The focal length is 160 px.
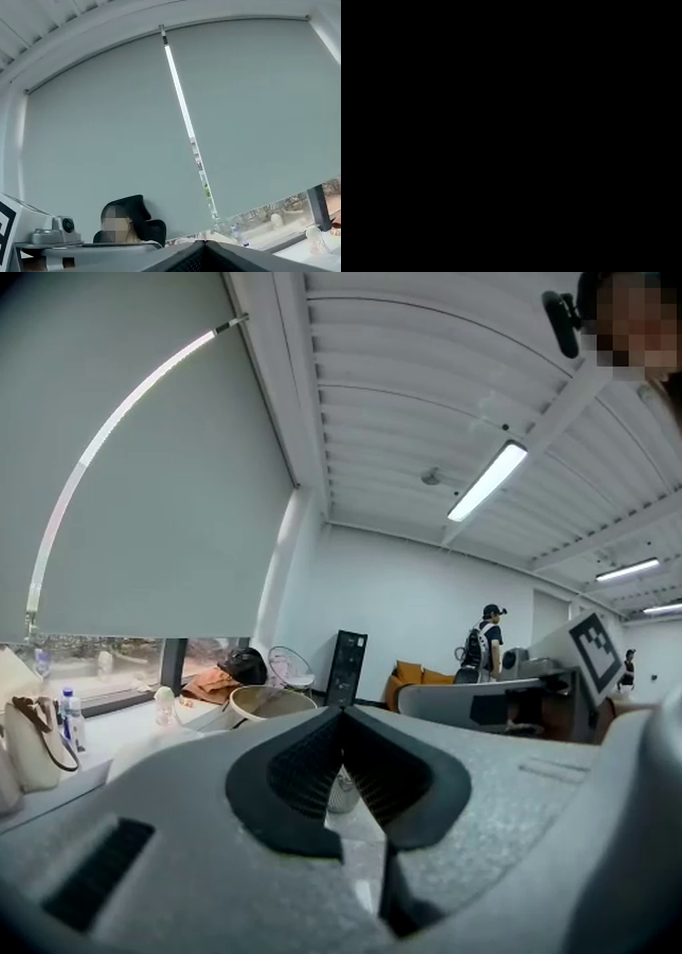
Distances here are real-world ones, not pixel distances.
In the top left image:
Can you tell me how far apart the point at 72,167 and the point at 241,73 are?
1579 millimetres

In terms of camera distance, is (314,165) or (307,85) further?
(307,85)

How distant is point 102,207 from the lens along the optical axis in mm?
1091

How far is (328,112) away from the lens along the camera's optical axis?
967 millimetres

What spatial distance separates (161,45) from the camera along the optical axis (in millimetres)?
1466

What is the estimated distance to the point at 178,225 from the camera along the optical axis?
948mm

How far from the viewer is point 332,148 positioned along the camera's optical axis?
2.859ft

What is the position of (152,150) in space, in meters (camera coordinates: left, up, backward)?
(0.133, -0.103, -1.146)

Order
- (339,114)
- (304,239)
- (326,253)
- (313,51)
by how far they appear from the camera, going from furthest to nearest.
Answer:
(313,51) > (339,114) > (304,239) > (326,253)

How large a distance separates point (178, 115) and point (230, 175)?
0.568 metres

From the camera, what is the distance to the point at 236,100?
3.763 ft

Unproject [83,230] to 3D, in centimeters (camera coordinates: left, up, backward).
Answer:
(70.9, -68.8, -106.8)

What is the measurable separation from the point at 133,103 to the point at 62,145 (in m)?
0.721

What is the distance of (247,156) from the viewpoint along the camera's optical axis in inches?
39.45

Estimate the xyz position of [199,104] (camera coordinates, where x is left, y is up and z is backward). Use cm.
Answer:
(-21.2, 24.2, -119.2)

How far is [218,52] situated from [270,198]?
1.278 metres

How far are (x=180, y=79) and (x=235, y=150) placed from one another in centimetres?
71.5

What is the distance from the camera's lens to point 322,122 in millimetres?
955

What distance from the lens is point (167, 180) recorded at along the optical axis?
1.058 metres

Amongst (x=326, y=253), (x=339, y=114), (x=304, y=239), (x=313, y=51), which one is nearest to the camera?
(x=326, y=253)

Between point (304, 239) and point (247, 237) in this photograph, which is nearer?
point (304, 239)

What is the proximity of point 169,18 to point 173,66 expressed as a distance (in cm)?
59.0
